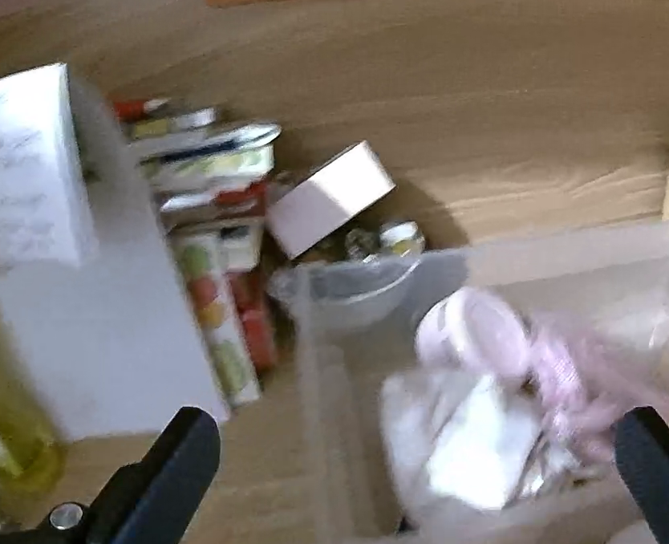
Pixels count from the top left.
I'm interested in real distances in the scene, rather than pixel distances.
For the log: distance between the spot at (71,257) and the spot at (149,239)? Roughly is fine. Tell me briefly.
About 5 cm apart.

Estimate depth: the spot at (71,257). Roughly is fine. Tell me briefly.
Approximately 16 cm.

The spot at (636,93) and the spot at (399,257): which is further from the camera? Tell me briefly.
Probably the spot at (636,93).

